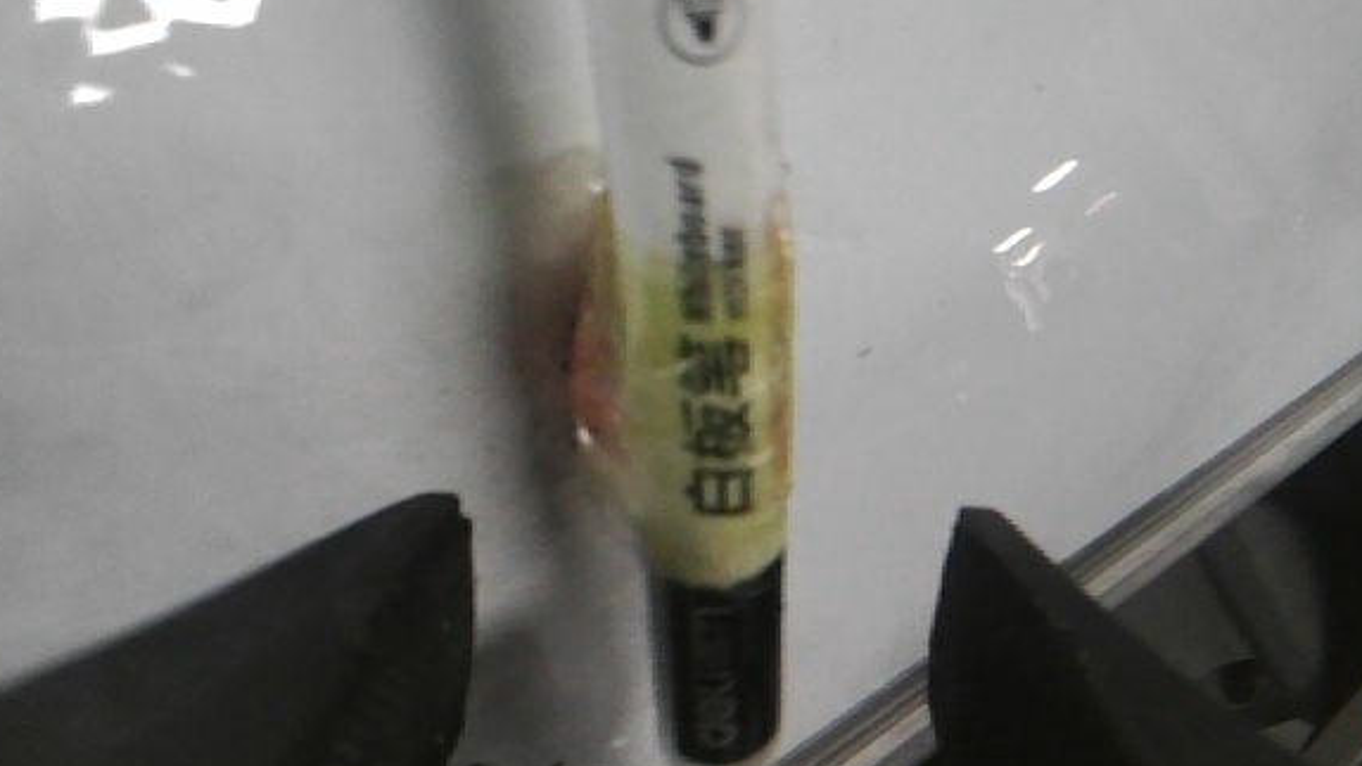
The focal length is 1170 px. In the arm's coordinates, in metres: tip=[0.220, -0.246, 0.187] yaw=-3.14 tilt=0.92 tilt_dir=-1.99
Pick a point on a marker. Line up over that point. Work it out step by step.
Marker: pixel (701, 378)
Spot straight below the gripper: (702, 588)
Error right in the picture ≈ -0.013 m
Error up in the picture ≈ 0.013 m
Picture right, in the arm's axes = (cos(yaw), sin(yaw)) = (cos(-3.14), sin(-3.14)) = (-1.000, -0.002)
Picture up, in the arm's axes = (-sin(yaw), cos(yaw)) = (0.002, -1.000)
Move = error right × picture right + error up × picture up = -0.013 × (-1.000, -0.002) + 0.013 × (0.002, -1.000) = (0.013, -0.013) m
Target = tip + move = (0.220, -0.246) + (0.013, -0.013) = (0.233, -0.259) m
Distance to move = √(0.013² + (-0.013)²) = 0.018 m
Lined up before moving (within 0.02 m)? 0.018 < 0.02, so yes
